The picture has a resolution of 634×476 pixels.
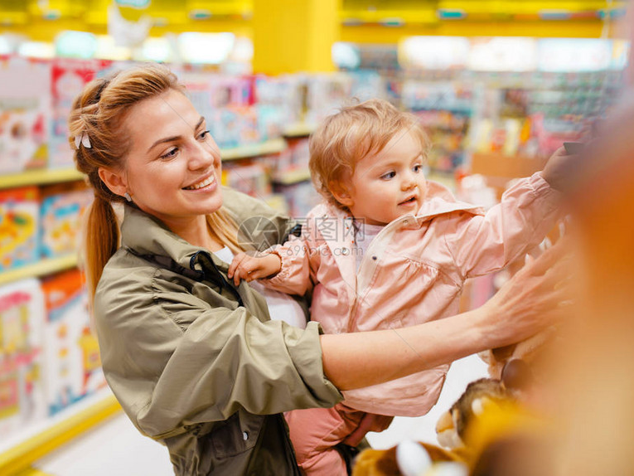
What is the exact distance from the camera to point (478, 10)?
354 inches

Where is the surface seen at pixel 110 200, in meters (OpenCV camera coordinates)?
(-0.38, -0.07, 1.05)

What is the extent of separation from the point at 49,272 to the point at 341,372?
6.53 ft

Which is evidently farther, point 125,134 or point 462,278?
point 125,134

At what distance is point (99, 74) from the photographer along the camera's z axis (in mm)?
963

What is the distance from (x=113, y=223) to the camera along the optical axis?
1.12 m

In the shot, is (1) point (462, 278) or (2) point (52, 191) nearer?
(1) point (462, 278)

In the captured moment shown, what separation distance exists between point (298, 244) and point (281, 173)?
3.11 metres

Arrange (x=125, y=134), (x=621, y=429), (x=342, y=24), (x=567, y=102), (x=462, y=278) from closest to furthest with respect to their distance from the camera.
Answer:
1. (x=621, y=429)
2. (x=567, y=102)
3. (x=462, y=278)
4. (x=125, y=134)
5. (x=342, y=24)

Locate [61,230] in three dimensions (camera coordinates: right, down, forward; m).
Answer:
(-1.09, -0.03, 2.41)

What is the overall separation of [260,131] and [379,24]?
7600mm

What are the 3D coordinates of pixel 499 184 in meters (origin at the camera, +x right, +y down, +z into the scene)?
(0.25, -0.07, 0.80)

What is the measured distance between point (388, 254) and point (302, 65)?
9.66 ft

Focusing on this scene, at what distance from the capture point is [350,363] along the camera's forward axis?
78 cm

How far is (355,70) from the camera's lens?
8.70 meters

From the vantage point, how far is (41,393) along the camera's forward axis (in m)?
2.43

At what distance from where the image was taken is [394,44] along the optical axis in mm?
9828

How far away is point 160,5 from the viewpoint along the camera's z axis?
9.16 meters

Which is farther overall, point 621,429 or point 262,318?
point 262,318

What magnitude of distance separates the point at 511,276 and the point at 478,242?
71 mm

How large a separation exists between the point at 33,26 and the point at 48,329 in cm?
1119

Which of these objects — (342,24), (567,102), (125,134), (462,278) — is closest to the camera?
(567,102)

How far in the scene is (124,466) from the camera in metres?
1.64
